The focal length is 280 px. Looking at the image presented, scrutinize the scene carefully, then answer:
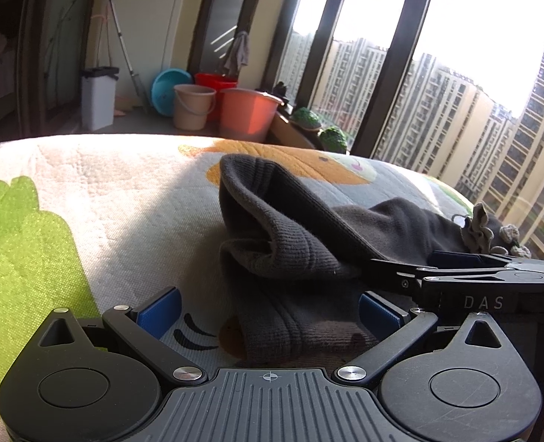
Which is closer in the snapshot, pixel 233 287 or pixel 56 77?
pixel 233 287

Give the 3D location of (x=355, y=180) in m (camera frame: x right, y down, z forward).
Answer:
(0.101, -0.049, 0.322)

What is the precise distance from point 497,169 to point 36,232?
1040 mm

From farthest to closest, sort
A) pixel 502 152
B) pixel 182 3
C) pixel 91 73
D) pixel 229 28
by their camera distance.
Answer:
pixel 229 28 → pixel 182 3 → pixel 91 73 → pixel 502 152

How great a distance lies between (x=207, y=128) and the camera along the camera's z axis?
171.0 centimetres

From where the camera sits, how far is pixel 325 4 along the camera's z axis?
4.061 feet

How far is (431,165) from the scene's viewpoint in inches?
35.01

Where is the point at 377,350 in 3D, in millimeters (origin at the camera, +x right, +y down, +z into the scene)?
(30, 37, 69)

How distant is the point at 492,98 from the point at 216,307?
1.012m

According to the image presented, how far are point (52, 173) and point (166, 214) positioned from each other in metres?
0.133

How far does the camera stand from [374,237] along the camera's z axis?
0.563ft

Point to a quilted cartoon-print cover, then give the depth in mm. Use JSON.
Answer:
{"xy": [119, 203], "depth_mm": 175}

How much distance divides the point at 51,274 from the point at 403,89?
119.8cm

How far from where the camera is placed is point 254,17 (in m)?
1.718

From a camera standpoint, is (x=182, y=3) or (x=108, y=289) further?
(x=182, y=3)

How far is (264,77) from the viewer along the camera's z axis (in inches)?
81.27

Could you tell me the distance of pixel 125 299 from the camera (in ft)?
0.389

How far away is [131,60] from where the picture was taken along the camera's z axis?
1.567 metres
